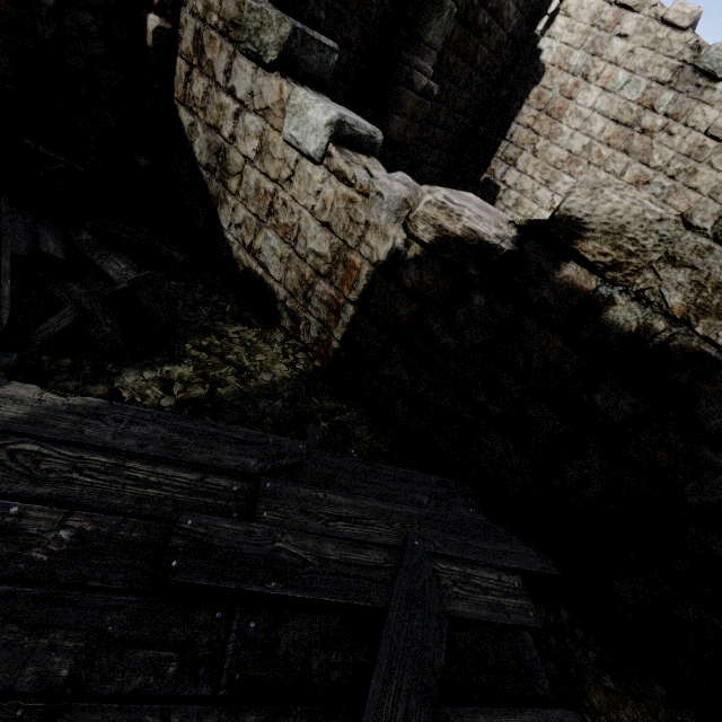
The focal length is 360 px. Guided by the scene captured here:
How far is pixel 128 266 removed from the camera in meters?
3.63

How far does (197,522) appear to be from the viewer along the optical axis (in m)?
2.07

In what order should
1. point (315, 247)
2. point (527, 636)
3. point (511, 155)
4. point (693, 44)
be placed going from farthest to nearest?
point (511, 155), point (693, 44), point (315, 247), point (527, 636)

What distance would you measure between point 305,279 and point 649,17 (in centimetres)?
1103

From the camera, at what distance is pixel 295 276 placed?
4.23m

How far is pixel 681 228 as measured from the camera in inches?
84.7

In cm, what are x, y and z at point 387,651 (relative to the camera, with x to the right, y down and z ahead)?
(15, 159, 198)

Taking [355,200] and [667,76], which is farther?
[667,76]

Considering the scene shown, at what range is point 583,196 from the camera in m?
2.38

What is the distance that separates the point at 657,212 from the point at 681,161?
9.46 m

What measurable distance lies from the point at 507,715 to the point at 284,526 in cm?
162

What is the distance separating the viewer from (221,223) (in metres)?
4.86

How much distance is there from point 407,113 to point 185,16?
4.51 meters

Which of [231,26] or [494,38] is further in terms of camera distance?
[494,38]

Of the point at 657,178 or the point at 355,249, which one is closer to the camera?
the point at 355,249

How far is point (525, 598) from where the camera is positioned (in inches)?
105

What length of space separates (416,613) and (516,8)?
12488 mm

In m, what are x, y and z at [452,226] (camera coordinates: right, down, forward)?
(0.75, -1.09, 2.93)

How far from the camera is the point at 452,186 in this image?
11820 millimetres

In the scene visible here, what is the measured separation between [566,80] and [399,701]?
1306 centimetres

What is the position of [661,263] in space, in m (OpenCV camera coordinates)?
(1.88, -0.61, 2.26)

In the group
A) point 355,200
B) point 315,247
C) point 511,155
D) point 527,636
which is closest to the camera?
point 527,636

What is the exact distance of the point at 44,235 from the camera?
379 cm
